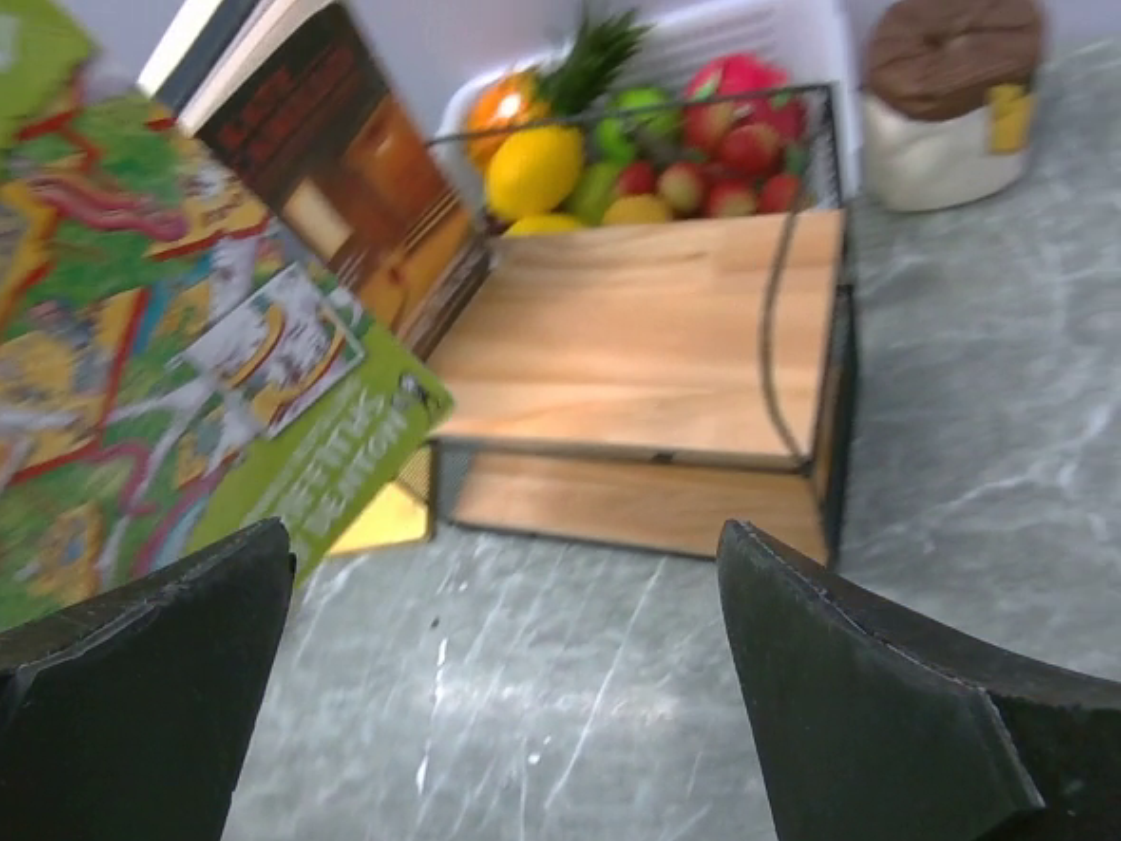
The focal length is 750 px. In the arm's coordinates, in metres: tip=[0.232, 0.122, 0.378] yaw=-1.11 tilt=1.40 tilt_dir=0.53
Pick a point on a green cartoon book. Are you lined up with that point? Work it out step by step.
Green cartoon book: at (143, 374)
Spot straight below the gripper: (777, 755)
Error right in the picture ≈ -0.095 m
Error up in the picture ≈ 0.054 m
Picture right, in the arm's axes = (cos(yaw), sin(yaw)) = (cos(-1.11), sin(-1.11)) = (0.445, -0.896)
Picture up, in the arm's axes = (-sin(yaw), cos(yaw)) = (0.896, 0.445)
Move = error right × picture right + error up × picture up = -0.095 × (0.445, -0.896) + 0.054 × (0.896, 0.445) = (0.006, 0.109) m
Target = tip + move = (0.232, 0.122) + (0.006, 0.109) = (0.238, 0.231) m
Distance to move = √(0.006² + 0.109²) = 0.109 m
Lined up (within 0.02 m)? 0.109 ≥ 0.02, so no
